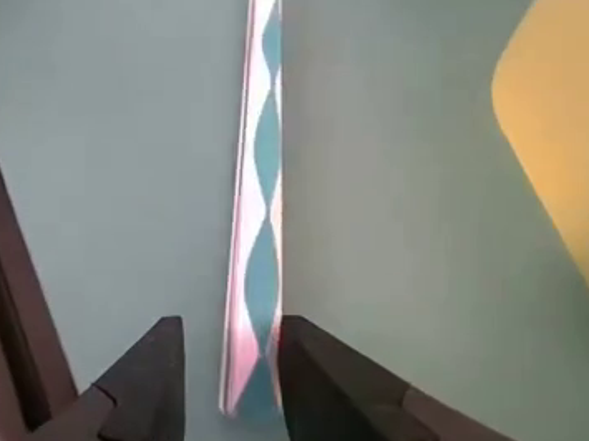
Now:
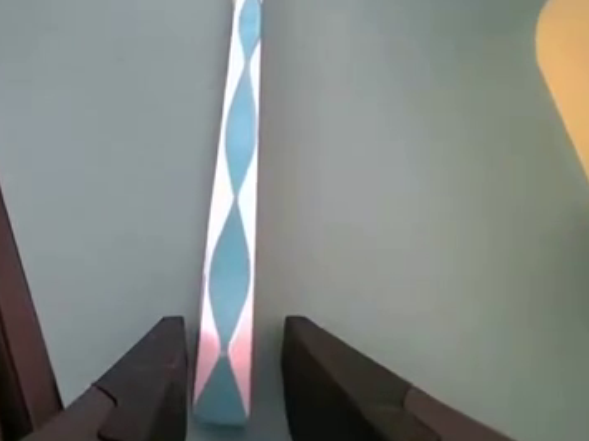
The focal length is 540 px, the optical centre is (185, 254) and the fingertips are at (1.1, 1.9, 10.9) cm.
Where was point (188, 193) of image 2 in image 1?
[202, 207]
